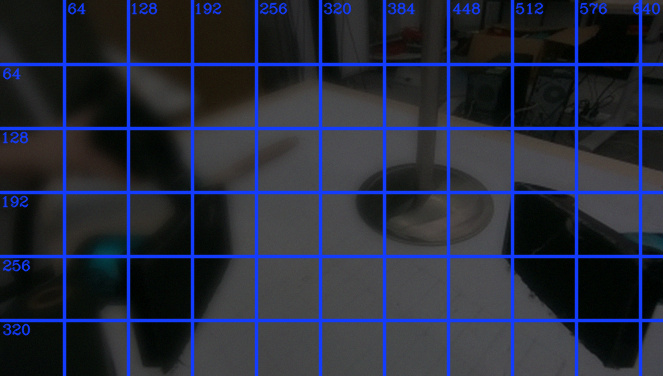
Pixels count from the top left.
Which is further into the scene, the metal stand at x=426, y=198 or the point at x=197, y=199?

metal stand at x=426, y=198

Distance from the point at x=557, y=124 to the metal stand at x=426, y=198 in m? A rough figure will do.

1.5

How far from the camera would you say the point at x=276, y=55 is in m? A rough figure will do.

2.4

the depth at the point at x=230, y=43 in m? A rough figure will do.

2.0

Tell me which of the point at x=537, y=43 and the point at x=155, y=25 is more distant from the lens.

point at x=537, y=43

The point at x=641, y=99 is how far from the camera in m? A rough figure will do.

2.0

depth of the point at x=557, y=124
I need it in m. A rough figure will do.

1.6

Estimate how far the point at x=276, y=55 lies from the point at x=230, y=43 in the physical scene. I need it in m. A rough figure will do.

0.5

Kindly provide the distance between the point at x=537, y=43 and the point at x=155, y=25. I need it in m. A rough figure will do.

2.3

